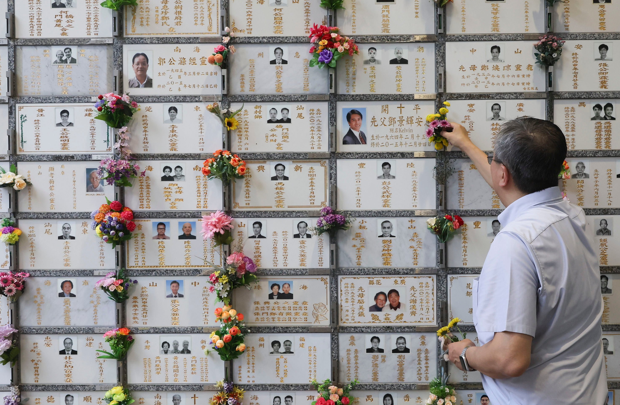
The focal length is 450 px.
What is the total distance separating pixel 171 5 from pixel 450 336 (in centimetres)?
282

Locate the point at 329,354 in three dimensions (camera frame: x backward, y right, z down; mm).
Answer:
(-2904, 134, 1003)

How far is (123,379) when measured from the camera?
305 centimetres

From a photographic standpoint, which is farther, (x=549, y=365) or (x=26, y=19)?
(x=26, y=19)

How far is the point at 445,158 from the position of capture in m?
2.84

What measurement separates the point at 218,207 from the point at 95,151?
35.7 inches

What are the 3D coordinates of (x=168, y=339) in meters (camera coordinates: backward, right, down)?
(-3.02, -0.92, 0.91)

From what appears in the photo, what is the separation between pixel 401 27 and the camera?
291 cm

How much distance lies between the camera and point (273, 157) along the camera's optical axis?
2995 mm

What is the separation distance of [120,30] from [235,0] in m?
0.79

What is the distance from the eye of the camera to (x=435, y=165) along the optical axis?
9.35 feet

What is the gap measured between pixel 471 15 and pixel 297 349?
97.1 inches

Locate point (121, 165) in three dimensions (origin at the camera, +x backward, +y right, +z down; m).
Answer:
(-2.98, -1.19, -0.23)

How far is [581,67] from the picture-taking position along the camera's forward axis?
277 centimetres

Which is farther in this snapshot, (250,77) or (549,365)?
(250,77)

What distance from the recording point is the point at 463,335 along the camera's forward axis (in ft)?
9.14

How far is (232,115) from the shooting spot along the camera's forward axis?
299 centimetres

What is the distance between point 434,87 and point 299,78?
34.9 inches

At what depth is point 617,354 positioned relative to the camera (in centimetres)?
270

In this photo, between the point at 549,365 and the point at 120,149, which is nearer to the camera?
the point at 549,365

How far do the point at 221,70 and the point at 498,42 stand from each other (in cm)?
182
